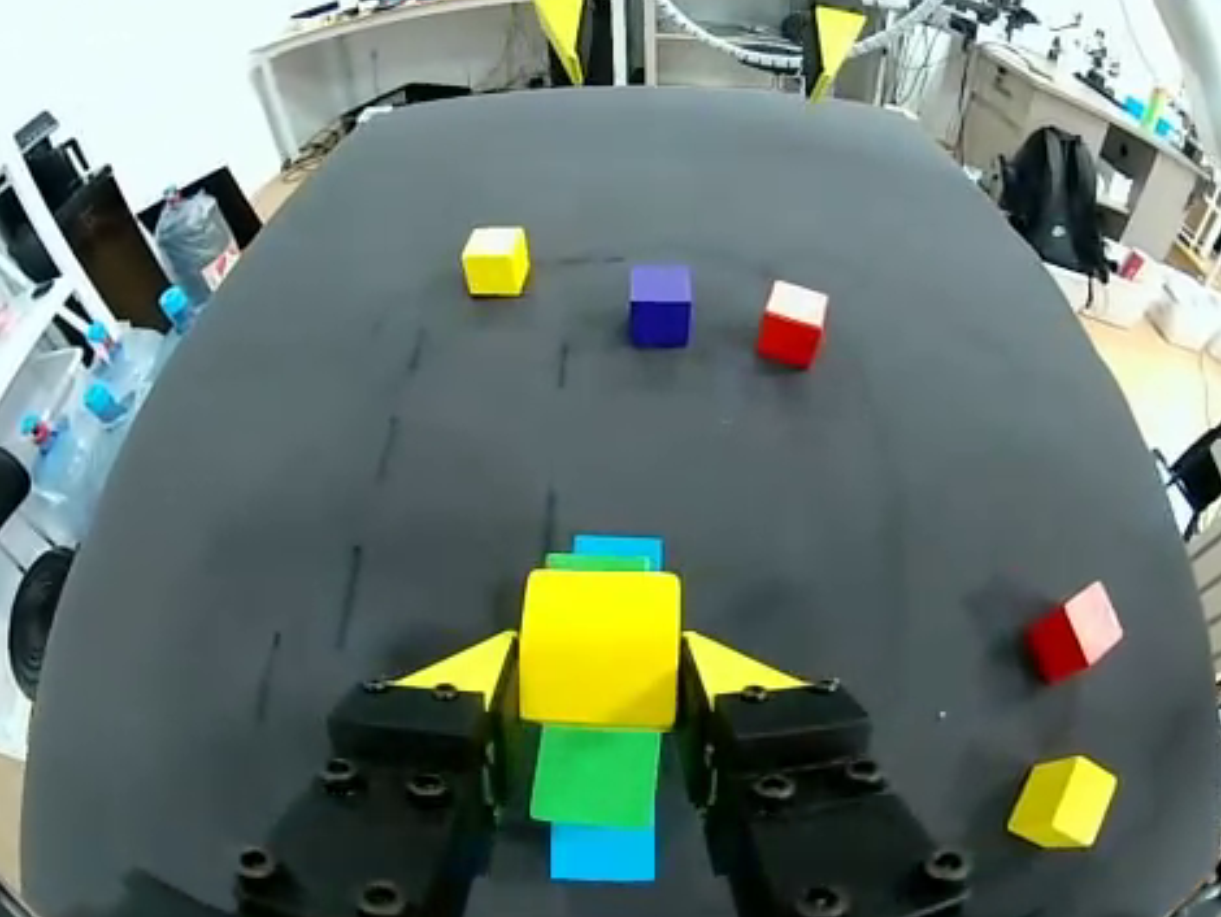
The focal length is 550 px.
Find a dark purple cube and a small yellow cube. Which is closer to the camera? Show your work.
Dark purple cube: at (661, 289), depth ≈ 26.5 cm
Small yellow cube: at (494, 258), depth ≈ 29.4 cm
Depths: 26.5 < 29.4
Closer to the camera: dark purple cube
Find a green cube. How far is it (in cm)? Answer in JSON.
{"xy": [598, 772], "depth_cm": 11.6}
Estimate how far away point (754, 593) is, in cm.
20.1
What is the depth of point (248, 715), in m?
0.173
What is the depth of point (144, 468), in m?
0.253
